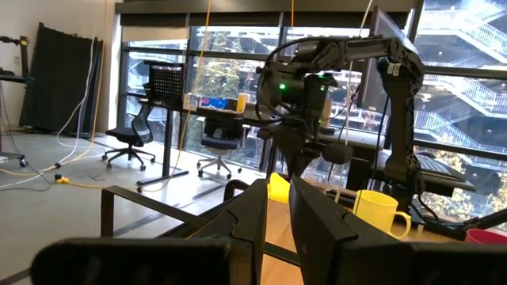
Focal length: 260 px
[INFO] the red cup left or right of hand: Right
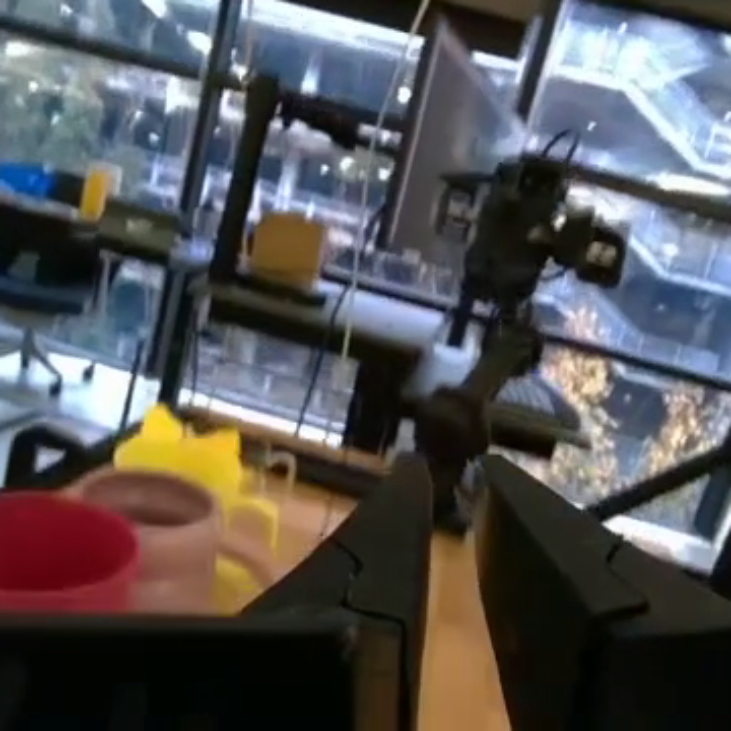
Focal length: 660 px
[INFO] the red cup left or right of hand: Left
